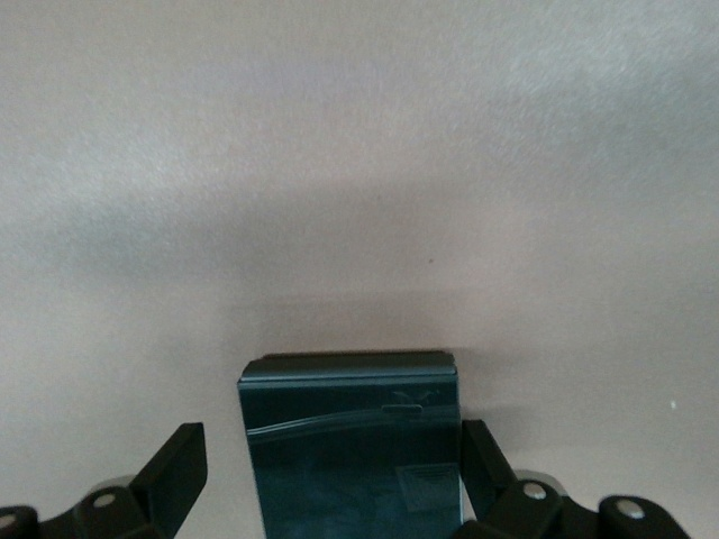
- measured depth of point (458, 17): 12.2 cm
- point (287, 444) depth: 14.4 cm
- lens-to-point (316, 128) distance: 13.4 cm
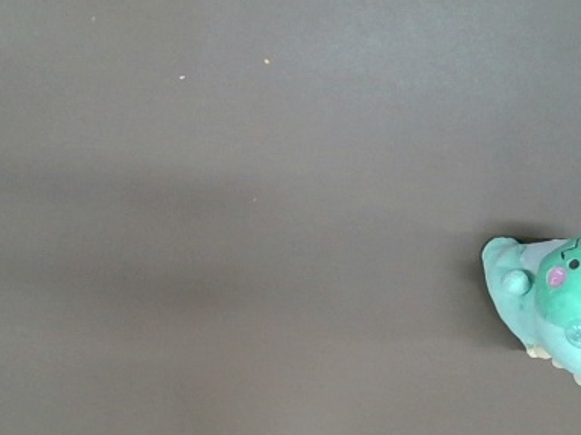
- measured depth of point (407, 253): 61.5 cm
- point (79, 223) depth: 61.0 cm
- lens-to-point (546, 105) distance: 58.6 cm
